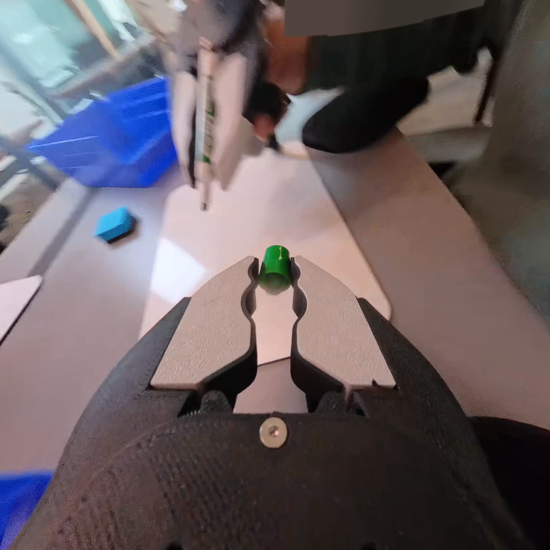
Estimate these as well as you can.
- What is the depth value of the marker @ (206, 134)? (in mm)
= 188
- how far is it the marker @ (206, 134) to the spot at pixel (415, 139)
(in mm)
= 374
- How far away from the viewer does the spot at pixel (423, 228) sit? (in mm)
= 207
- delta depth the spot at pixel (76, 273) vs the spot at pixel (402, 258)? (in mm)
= 145
